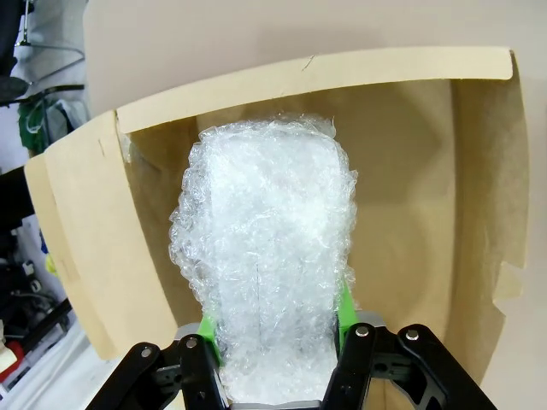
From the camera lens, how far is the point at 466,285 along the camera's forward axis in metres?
0.188

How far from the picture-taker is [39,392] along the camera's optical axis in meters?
0.929

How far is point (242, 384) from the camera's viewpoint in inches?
4.77

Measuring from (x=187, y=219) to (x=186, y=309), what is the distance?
0.096m

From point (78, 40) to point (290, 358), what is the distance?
63.91 inches

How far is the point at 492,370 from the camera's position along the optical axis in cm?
23.9

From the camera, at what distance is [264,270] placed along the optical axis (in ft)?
0.341

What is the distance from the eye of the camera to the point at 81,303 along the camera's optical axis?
0.864 ft

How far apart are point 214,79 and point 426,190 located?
15.8cm

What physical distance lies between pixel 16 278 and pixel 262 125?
7.827 feet

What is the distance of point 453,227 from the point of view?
0.661ft

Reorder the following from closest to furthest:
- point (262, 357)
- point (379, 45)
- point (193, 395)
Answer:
point (193, 395) → point (262, 357) → point (379, 45)

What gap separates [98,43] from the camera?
8.15 inches

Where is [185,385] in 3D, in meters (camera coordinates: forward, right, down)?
(0.080, -0.027, 0.053)

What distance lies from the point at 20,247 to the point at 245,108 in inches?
92.95

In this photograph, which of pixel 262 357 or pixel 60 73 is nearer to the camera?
pixel 262 357

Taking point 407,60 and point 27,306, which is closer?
point 407,60

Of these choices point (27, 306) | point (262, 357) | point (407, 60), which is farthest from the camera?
point (27, 306)

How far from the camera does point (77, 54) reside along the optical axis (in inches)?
44.08

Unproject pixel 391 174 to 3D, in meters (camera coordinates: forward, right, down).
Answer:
(0.199, 0.077, -0.024)

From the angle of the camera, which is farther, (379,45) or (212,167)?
(379,45)

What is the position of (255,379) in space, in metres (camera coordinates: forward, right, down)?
(0.121, -0.009, 0.073)

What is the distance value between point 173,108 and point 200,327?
9.1 cm
